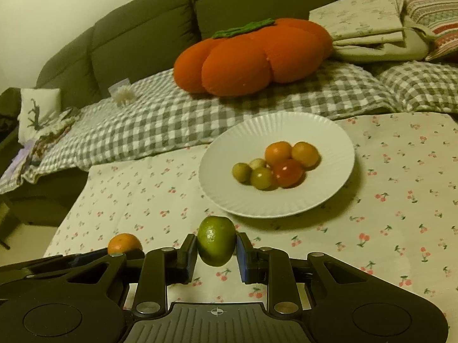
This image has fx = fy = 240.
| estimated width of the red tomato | 0.037m |
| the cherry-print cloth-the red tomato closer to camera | the cherry-print cloth |
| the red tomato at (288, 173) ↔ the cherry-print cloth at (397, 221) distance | 0.147m |
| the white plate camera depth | 0.365m |
